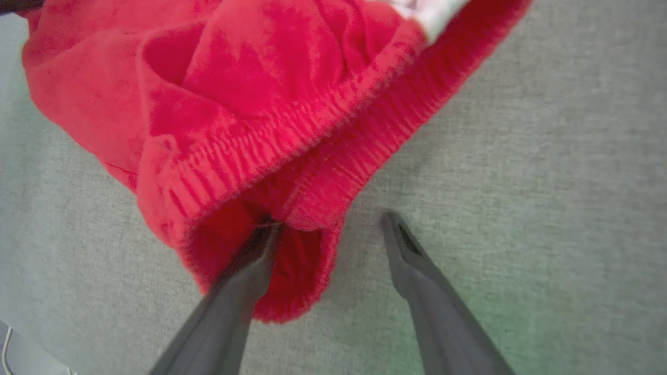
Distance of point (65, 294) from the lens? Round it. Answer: about 0.15 metres
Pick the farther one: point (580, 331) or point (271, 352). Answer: point (271, 352)
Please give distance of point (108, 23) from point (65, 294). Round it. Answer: about 0.16 metres
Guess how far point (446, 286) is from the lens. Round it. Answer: about 0.07 metres
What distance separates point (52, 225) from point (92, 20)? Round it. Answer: about 0.13 metres
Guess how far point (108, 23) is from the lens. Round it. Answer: about 0.14 metres
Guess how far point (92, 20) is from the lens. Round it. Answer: about 0.15 metres
